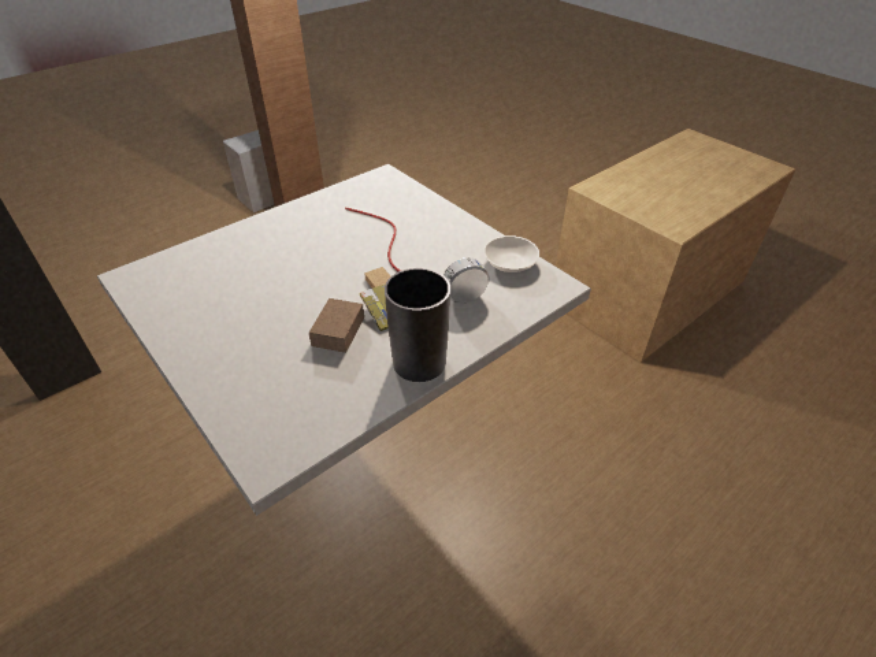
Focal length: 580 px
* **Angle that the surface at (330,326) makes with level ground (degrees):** 0
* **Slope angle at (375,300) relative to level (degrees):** 16
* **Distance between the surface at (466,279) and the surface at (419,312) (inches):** 9.2
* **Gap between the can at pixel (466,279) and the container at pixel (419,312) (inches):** 3.9
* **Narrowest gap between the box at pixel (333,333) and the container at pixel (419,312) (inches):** 3.2
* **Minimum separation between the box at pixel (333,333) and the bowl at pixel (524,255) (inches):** 10.7
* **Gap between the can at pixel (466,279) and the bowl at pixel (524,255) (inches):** 1.9
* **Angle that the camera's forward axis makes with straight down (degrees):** 47
